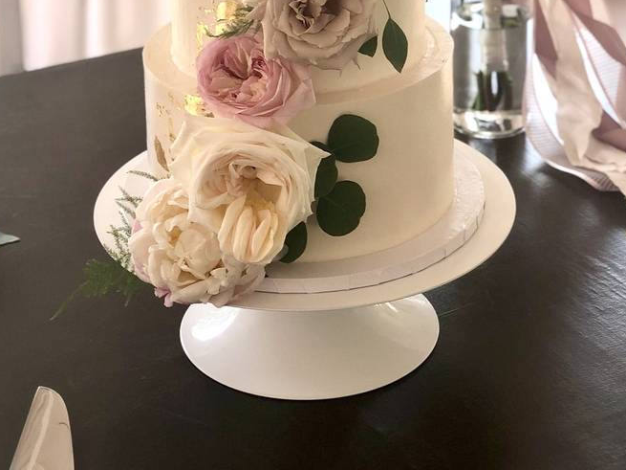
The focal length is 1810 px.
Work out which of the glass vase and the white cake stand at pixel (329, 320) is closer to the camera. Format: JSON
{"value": "white cake stand"}

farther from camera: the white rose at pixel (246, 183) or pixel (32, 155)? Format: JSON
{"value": "pixel (32, 155)"}

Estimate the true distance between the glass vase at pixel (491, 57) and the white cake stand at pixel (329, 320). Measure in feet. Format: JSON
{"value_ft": 1.5}

